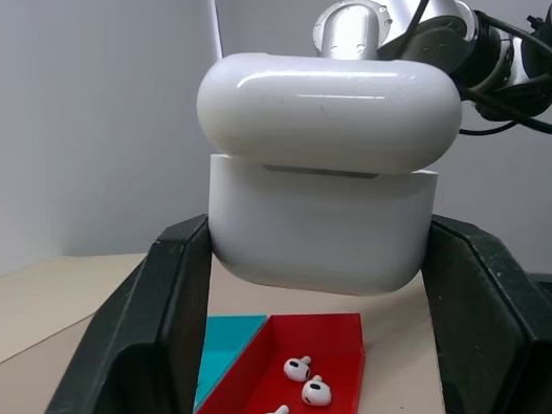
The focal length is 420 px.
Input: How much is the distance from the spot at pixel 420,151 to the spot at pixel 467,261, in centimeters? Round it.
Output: around 2 cm
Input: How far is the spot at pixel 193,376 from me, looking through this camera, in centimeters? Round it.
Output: around 7 cm
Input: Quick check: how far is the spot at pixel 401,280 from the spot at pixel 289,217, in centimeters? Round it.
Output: around 3 cm
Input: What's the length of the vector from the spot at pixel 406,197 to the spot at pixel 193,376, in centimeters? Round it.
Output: around 5 cm
